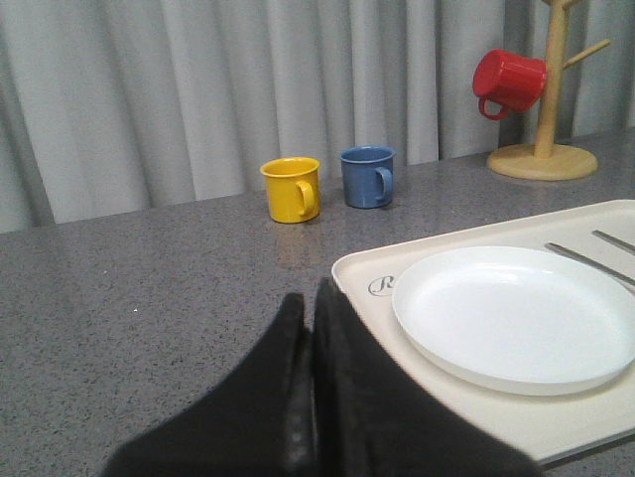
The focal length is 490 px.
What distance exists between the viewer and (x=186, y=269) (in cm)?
53.9

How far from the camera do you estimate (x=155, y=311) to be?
0.466m

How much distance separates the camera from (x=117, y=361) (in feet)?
1.314

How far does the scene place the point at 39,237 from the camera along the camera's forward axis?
26.29 inches

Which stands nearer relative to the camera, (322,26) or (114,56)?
(114,56)

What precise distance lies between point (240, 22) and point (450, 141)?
0.390m

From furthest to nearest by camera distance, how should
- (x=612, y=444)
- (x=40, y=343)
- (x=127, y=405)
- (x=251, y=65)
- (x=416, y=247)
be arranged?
(x=251, y=65), (x=416, y=247), (x=40, y=343), (x=127, y=405), (x=612, y=444)

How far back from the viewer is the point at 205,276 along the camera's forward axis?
1.706 ft

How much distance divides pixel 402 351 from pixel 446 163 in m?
0.485

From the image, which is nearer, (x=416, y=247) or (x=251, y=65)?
(x=416, y=247)

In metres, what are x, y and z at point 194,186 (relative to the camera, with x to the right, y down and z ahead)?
(-0.188, -0.046, 0.740)

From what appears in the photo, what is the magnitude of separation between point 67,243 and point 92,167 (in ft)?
0.386

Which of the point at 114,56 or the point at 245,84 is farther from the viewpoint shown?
the point at 245,84

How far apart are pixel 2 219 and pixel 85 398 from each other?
1.450ft

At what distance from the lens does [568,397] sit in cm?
31.9

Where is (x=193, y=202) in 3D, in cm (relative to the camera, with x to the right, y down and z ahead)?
(-19.0, -2.2, 74.3)

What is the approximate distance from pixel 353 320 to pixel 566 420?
269 mm

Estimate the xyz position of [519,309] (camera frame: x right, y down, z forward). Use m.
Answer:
(0.167, 0.077, 0.407)

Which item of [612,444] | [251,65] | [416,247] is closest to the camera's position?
[612,444]

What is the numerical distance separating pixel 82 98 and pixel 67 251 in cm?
20.5

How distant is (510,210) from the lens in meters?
0.605

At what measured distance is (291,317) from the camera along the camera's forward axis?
0.349ft

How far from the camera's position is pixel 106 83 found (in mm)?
656
